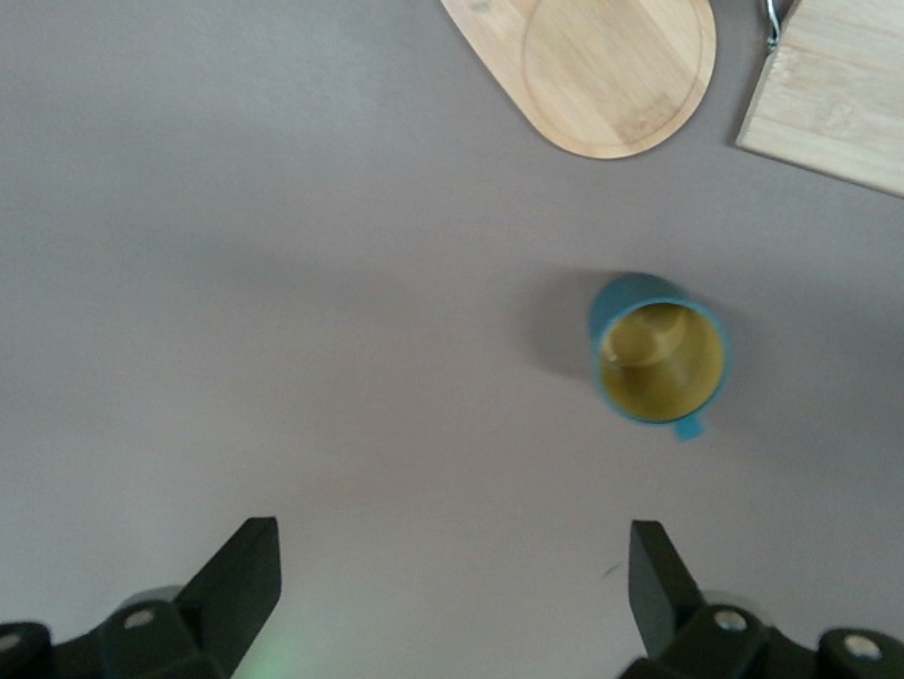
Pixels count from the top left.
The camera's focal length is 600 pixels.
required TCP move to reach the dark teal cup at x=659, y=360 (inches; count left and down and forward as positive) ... [-5.4, -0.5, 11.5]
